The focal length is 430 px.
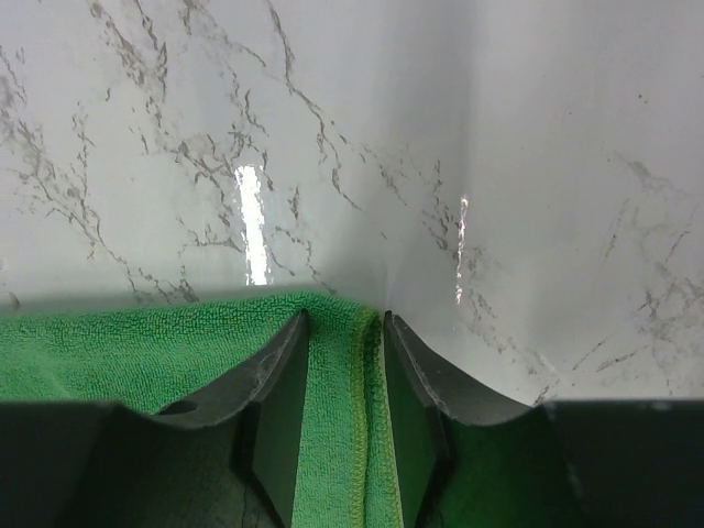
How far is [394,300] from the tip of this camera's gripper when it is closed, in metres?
0.019

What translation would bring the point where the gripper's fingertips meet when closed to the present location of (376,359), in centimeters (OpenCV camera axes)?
(1.1, 1.3, 0.5)

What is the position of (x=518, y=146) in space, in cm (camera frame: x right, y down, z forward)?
(5.0, -3.5, 12.7)

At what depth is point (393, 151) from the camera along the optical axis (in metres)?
0.131

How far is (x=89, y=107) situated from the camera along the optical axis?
13.7 centimetres

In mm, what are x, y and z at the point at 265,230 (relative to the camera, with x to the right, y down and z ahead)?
(-28, -12, 145)

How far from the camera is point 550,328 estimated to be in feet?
0.479

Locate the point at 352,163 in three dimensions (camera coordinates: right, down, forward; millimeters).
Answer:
(1, -32, 134)

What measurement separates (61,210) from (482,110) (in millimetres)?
146

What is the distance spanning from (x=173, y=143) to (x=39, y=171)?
0.169 ft

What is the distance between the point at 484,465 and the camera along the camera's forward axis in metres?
0.050

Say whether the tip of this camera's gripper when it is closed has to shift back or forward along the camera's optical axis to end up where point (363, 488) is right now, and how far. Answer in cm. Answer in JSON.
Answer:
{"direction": "forward", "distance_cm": 2.4}

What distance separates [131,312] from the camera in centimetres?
15.6

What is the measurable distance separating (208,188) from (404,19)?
0.260ft

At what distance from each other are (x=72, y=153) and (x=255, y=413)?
0.404ft

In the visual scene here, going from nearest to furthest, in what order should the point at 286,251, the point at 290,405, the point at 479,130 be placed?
the point at 290,405 → the point at 479,130 → the point at 286,251

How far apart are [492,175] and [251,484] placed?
0.106 m

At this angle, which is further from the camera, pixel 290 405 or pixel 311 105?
pixel 311 105

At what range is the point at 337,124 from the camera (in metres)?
0.131

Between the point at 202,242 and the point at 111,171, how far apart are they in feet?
0.125

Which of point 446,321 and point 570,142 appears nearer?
point 570,142

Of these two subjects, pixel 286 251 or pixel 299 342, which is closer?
pixel 299 342

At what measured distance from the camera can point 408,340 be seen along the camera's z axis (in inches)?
4.61

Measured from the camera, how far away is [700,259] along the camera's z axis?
132 millimetres

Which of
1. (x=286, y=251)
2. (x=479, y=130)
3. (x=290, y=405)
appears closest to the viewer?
(x=290, y=405)

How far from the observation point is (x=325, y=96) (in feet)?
0.420

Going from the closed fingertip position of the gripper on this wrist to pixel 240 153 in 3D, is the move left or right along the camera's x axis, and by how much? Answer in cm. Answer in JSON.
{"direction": "left", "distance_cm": 3.3}
